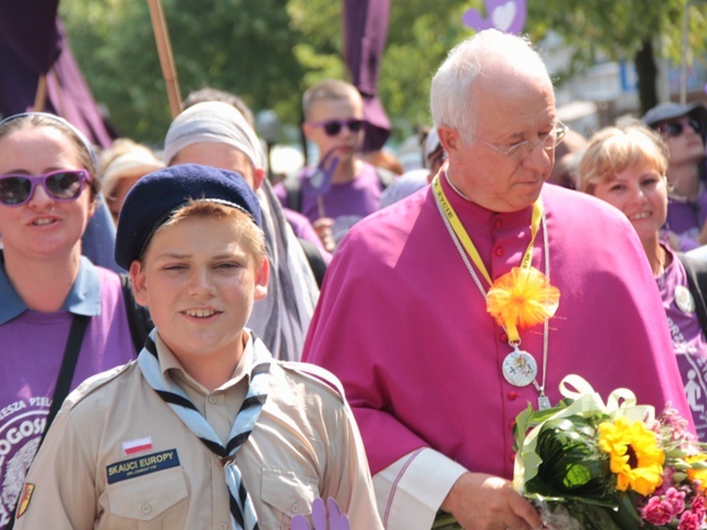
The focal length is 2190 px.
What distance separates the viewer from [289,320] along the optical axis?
8803 mm

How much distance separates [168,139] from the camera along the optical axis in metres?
9.31

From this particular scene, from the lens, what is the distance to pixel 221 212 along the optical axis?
5673 mm

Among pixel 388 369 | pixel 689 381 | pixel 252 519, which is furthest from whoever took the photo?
pixel 689 381

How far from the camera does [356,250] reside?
7.16m

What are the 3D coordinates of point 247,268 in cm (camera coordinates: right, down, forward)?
(-28, 1, 572)

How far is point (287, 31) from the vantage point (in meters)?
48.3

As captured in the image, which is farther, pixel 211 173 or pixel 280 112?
pixel 280 112

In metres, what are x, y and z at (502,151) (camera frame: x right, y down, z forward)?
(0.47, -0.36, 6.93)

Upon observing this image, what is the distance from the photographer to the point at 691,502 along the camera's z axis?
5.79 m

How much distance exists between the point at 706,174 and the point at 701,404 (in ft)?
17.8

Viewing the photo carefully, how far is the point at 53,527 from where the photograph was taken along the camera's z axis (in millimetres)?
5237

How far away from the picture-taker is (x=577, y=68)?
95.0 ft

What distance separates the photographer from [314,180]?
14.0 meters

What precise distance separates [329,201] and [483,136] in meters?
7.15

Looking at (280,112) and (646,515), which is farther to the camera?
(280,112)

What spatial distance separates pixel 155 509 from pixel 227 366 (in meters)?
0.55

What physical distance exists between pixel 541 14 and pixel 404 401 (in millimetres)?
17646

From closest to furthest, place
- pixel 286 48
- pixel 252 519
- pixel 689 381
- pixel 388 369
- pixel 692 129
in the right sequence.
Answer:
pixel 252 519 < pixel 388 369 < pixel 689 381 < pixel 692 129 < pixel 286 48

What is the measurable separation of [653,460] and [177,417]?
124 cm

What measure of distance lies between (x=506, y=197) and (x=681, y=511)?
165 centimetres

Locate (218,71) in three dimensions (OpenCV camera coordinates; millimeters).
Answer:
(-3010, -4325, 48982)
